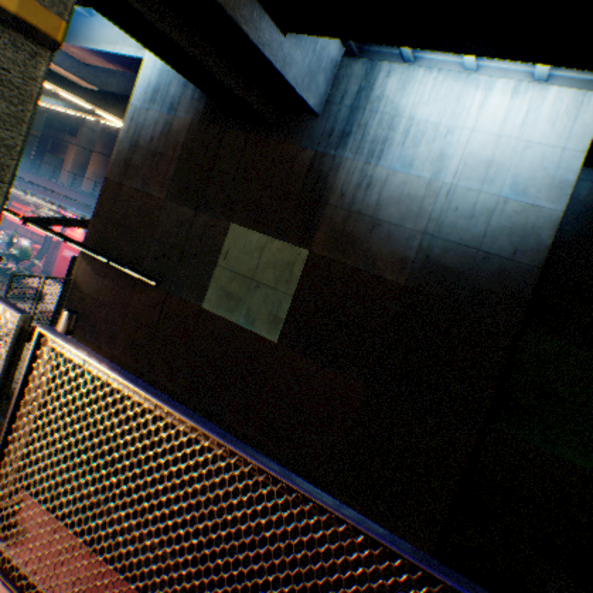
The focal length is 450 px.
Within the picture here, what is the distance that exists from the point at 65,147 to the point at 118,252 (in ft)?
194

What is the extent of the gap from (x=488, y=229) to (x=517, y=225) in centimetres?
66

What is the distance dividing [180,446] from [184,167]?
9564 millimetres

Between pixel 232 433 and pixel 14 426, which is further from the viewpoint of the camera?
pixel 232 433

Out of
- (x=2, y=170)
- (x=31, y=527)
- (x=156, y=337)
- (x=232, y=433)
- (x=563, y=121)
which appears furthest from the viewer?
(x=156, y=337)

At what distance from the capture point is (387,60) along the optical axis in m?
13.0

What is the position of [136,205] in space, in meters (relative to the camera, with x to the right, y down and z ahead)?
(-5.99, -3.45, 16.55)

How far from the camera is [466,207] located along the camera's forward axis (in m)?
12.0

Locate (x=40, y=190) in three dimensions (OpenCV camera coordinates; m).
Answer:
(-14.04, -5.90, 24.02)

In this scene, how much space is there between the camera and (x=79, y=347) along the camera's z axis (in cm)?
213

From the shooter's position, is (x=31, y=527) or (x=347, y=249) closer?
(x=31, y=527)

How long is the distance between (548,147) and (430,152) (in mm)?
2842

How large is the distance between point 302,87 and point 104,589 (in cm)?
1226

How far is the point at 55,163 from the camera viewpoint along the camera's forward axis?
6797 centimetres

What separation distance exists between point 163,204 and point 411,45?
1011 cm

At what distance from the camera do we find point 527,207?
37.6 feet

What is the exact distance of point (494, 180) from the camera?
38.6ft

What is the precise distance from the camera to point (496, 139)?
11.8 meters

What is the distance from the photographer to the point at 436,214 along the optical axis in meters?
12.3

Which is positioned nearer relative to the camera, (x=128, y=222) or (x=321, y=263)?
(x=321, y=263)

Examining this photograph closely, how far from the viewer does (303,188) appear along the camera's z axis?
1391cm

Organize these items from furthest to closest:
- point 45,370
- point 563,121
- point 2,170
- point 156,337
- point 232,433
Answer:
point 156,337 → point 232,433 → point 563,121 → point 2,170 → point 45,370

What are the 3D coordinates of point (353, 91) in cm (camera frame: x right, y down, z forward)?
(171, -628, 1335)
